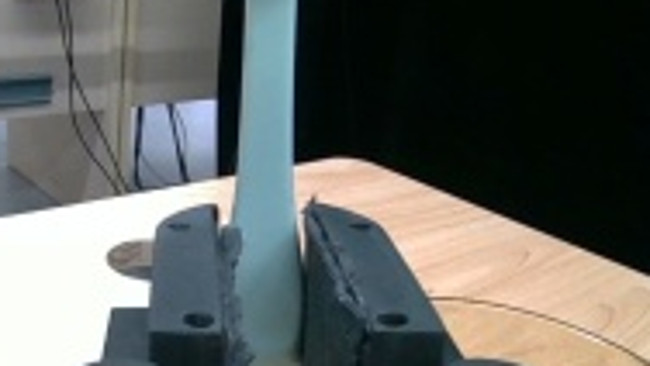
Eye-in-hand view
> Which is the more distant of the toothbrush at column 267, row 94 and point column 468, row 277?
Point column 468, row 277.
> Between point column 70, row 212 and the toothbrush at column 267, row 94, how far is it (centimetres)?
37.2 cm.
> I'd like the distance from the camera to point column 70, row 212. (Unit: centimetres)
43.7 cm.
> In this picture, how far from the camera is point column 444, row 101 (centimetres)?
146.3 cm.
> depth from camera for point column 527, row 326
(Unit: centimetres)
18.1 cm.
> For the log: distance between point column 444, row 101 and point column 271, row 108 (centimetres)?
139.1 cm.
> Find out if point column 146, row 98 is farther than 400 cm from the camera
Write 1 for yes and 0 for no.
0
